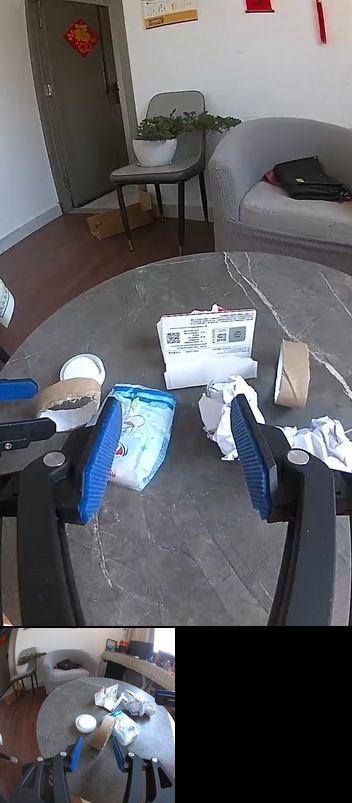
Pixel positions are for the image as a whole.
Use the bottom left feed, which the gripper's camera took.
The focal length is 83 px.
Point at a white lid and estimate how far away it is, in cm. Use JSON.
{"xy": [86, 723], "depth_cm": 15.0}
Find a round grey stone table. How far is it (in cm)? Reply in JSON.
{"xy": [71, 695], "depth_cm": 23.2}
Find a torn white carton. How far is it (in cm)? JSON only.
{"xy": [108, 696], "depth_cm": 20.8}
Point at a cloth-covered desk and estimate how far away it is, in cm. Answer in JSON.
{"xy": [145, 664], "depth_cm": 70.5}
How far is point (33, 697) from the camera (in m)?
1.001
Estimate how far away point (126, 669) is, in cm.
146.9
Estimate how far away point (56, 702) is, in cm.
19.9
